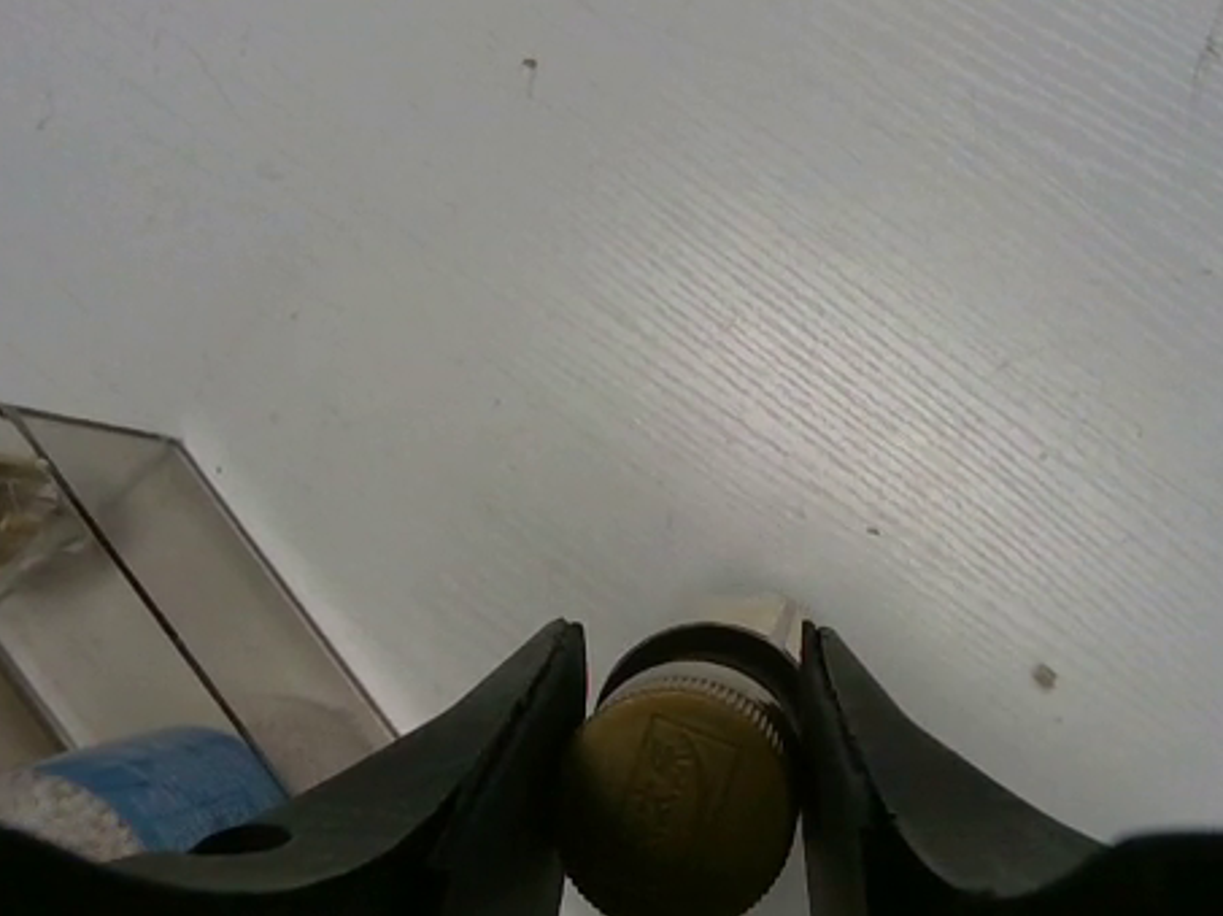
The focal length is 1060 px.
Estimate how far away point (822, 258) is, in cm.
27.1
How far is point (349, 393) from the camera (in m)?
0.283
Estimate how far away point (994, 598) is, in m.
0.265
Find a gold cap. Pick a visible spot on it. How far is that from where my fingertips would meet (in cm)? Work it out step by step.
Where the fingertips would meet: pixel (692, 650), depth ≈ 14.9 cm
Gold cap: pixel (678, 793), depth ≈ 11.4 cm
Ahead = object depth − fingertip depth = 11.4 − 14.9 = -3.5 cm
Right of the fingertips ≈ 0.0 cm
Down from the fingertips ≈ 1.2 cm
Distance = √(ahead² + right² + down²) = √((-3.5)² + 0.0² + 1.2²) = 3.7 cm
